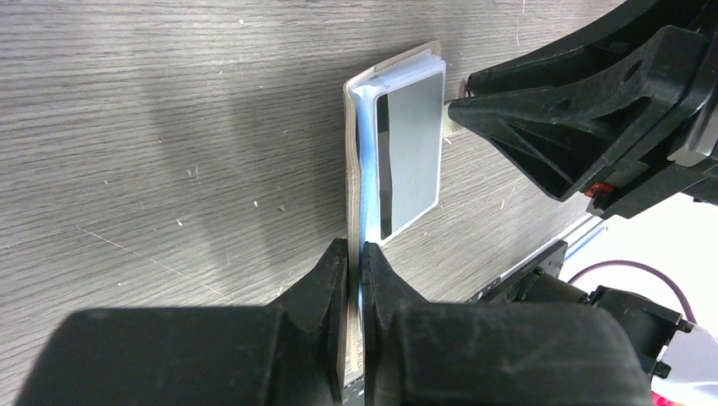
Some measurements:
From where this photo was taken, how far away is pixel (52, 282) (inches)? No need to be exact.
around 5 inches
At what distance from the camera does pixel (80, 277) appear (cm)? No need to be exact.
around 14 centimetres
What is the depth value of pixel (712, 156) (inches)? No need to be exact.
around 4 inches
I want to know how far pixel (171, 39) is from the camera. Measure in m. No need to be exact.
around 0.13 metres
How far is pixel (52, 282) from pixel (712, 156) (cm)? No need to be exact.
around 22 centimetres
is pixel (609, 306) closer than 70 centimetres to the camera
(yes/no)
yes
